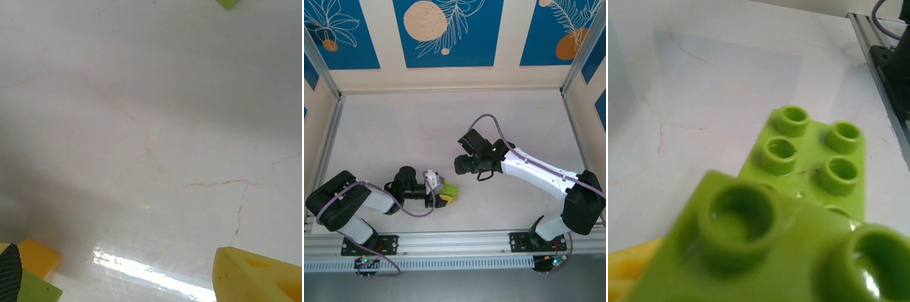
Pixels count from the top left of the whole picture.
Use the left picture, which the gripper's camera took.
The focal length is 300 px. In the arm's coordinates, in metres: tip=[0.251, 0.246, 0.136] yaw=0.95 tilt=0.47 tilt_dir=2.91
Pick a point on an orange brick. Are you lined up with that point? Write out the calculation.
Orange brick: pixel (39, 257)
Where the gripper would land: (147, 193)
Gap right in the picture ≈ -0.077 m
Gap up in the picture ≈ -0.047 m
Picture right, in the arm's axes = (cos(yaw), sin(yaw)) = (cos(0.95), sin(0.95)) = (0.582, 0.813)
Picture up, in the arm's axes = (-sin(yaw), cos(yaw)) = (-0.813, 0.582)
Move = gap right × picture right + gap up × picture up = -0.077 × (0.582, 0.813) + (-0.047) × (-0.813, 0.582) = (-0.007, -0.090) m
Target = tip + move = (0.251, 0.246) + (-0.007, -0.090) = (0.244, 0.156) m
Distance to move = √((-0.007)² + (-0.090)²) = 0.090 m
Lined up (within 0.02 m)? 0.090 ≥ 0.02, so no
